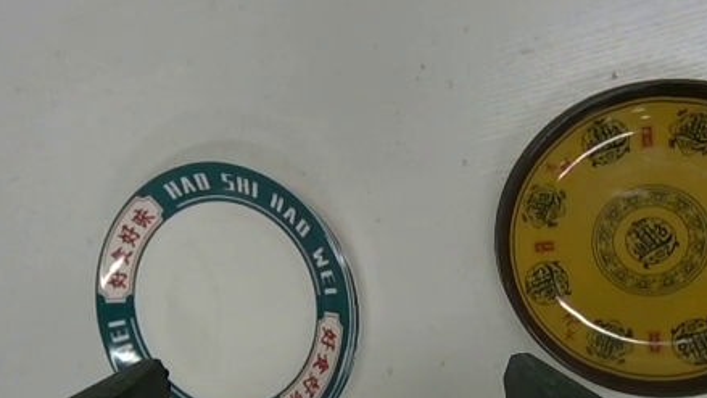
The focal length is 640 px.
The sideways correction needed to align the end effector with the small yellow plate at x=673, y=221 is 16.1 cm to the right.
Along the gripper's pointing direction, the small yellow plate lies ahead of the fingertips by 14.1 cm.
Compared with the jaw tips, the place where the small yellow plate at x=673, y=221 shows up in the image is higher.
